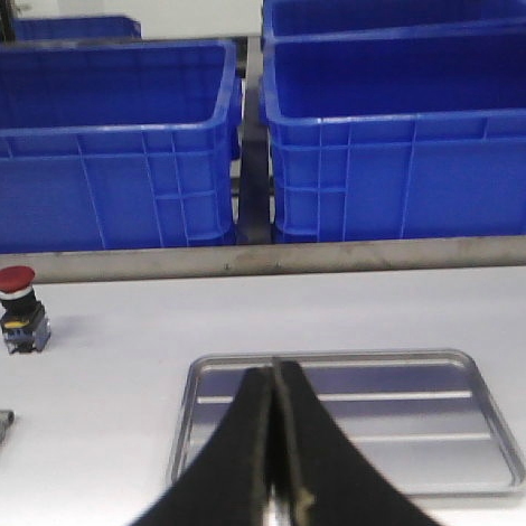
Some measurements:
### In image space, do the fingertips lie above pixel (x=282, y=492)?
Yes.

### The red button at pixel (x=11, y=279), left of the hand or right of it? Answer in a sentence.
Relative to the end effector, the red button at pixel (x=11, y=279) falls on the left.

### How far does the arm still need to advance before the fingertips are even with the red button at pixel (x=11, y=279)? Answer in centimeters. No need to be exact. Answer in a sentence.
Projected onto the approach axis, the distance from the fingertips to the red button at pixel (x=11, y=279) comes to 34 cm.

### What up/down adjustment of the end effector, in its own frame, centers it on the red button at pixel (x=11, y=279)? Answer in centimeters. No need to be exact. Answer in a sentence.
The up/down move of the end effector in its own frame that lines it up with the red button at pixel (x=11, y=279) is 12 cm down.

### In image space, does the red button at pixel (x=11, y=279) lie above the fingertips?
Yes.

